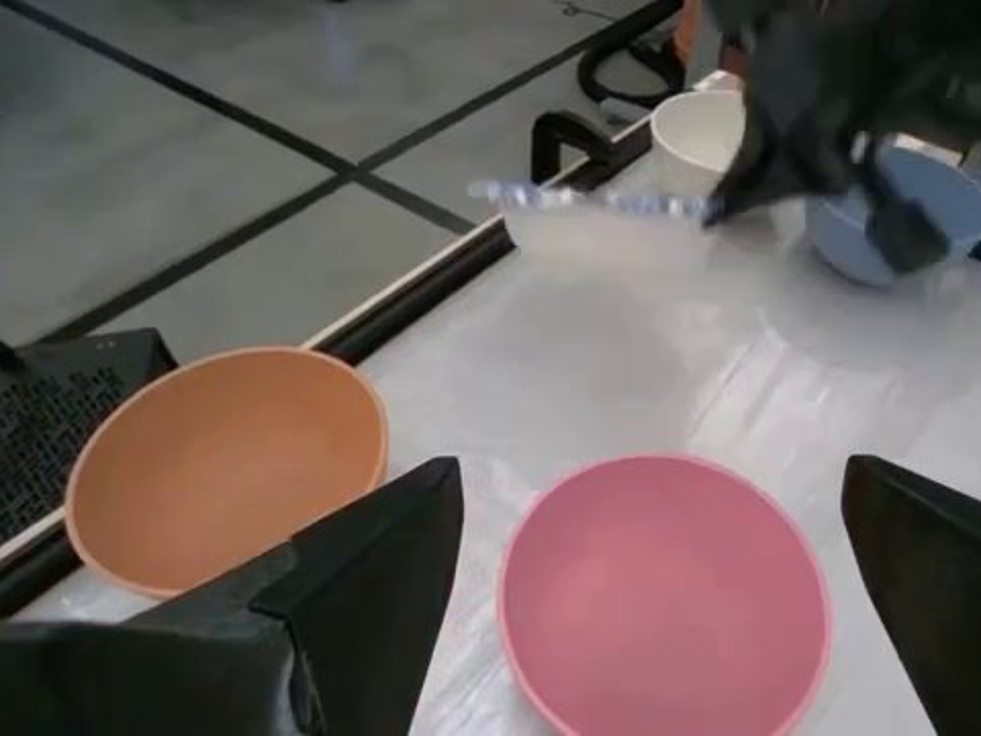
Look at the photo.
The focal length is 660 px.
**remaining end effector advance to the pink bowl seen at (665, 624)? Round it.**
About 18 cm.

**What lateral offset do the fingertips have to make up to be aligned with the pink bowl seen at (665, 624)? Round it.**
3 cm to the right.

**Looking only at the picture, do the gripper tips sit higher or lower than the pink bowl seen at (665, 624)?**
Higher.

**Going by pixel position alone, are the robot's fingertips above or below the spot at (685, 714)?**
Above.

